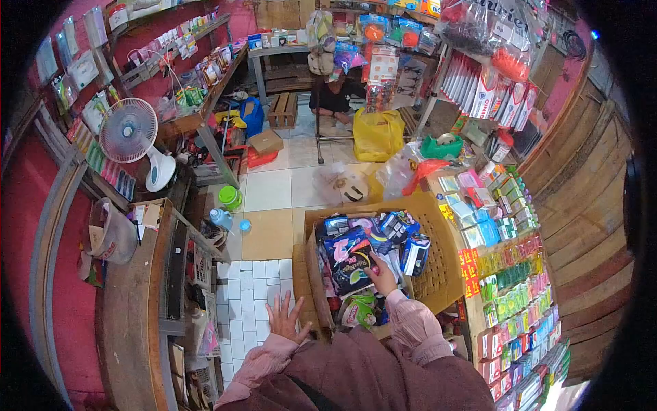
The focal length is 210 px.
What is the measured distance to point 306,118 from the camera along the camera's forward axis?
2013mm

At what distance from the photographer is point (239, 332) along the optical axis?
1.139 m

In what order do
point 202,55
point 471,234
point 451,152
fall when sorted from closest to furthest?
point 471,234
point 451,152
point 202,55

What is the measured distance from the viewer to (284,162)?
180.9 cm

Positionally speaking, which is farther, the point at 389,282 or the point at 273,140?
the point at 273,140

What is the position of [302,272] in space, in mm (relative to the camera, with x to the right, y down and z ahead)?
(-84, 319, 960)

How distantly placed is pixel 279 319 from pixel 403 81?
63.77 inches

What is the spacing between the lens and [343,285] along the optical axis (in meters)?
0.569

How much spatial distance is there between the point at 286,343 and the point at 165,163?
3.867 ft

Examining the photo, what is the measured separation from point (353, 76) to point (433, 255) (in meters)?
2.506

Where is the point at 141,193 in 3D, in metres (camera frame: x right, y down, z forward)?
(-1.113, -0.069, 0.951)

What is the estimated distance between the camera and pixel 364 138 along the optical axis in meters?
1.645

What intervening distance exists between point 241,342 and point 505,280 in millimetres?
1496

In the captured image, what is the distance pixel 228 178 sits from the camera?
1500 mm

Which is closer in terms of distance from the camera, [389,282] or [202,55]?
[389,282]

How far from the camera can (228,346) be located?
42.59 inches

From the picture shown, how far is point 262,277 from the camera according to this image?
1.353 metres

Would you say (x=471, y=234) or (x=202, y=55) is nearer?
(x=471, y=234)

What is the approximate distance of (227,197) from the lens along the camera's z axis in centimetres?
145.8

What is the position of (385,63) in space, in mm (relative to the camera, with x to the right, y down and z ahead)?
(450, -973, 1145)

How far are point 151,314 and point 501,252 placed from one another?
4.372 ft

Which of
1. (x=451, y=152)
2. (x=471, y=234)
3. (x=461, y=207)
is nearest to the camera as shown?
(x=471, y=234)

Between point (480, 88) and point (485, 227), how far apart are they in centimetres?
51.1
